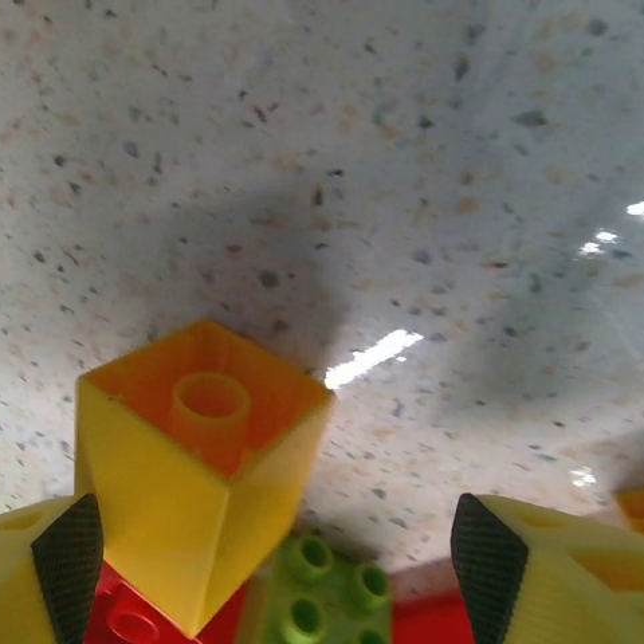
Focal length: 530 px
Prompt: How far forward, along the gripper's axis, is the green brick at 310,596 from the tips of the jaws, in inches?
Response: 0.4 inches in the pointing direction.

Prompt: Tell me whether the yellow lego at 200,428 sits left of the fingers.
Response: Yes.

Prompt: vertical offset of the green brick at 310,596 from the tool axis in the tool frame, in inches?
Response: Go 1.3 inches down.

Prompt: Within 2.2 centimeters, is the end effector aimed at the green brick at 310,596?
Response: No.

